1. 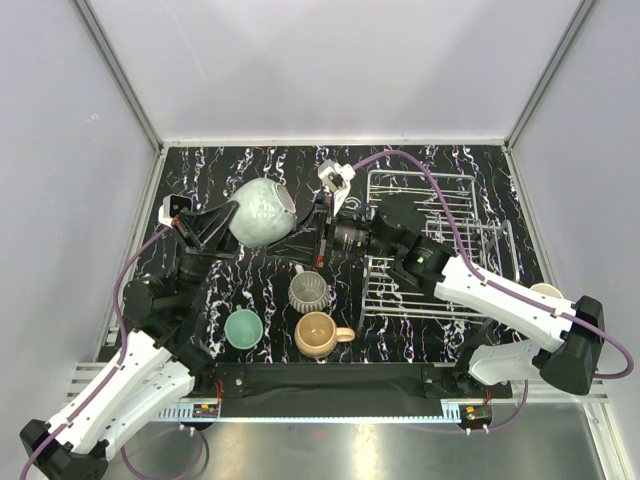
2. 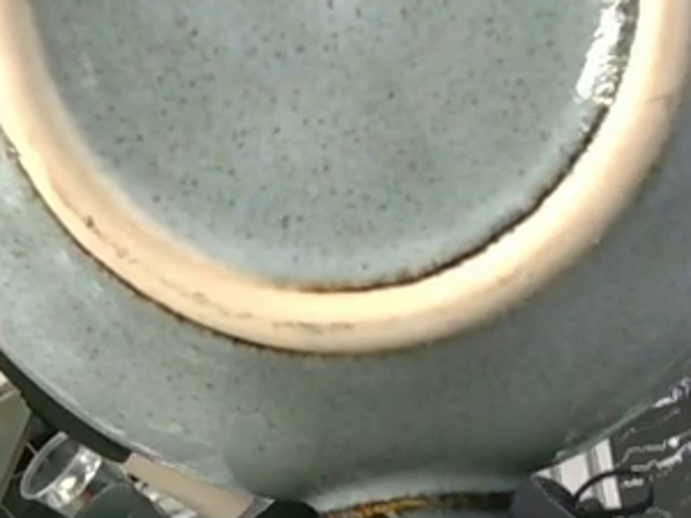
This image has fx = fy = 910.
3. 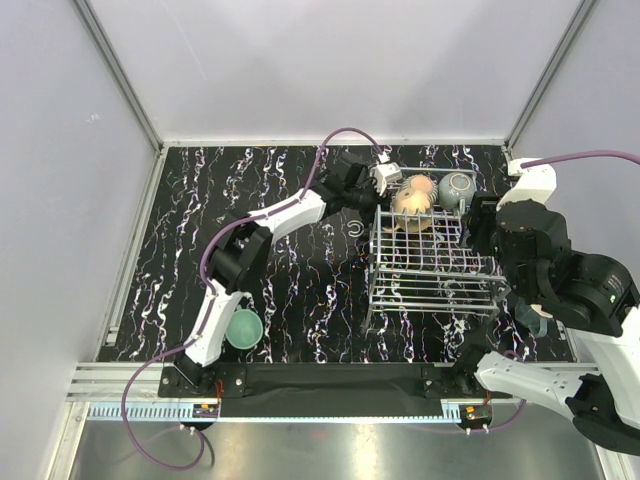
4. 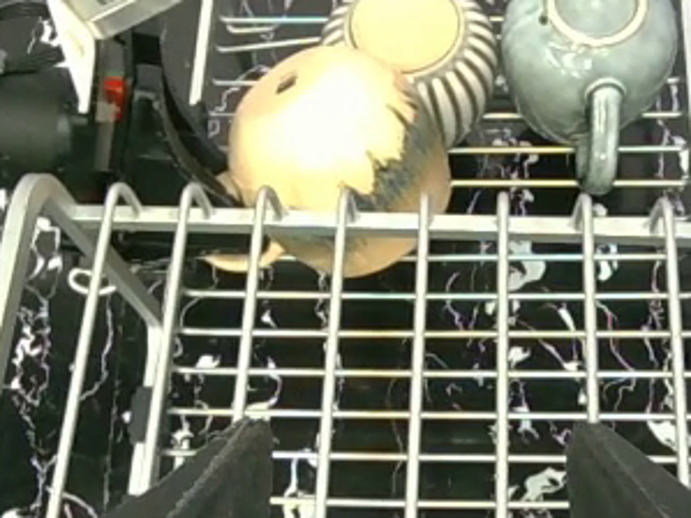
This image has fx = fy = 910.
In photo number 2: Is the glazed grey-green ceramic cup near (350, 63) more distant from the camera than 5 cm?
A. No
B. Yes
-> B
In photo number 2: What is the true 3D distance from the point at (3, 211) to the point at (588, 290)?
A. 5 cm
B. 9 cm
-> A
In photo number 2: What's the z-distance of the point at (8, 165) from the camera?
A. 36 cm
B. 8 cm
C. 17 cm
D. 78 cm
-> B
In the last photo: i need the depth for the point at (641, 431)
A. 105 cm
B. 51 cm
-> B
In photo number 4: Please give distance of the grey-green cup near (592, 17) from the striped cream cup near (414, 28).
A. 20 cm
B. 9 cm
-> B
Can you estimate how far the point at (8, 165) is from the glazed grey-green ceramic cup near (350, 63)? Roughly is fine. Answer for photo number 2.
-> 3 cm
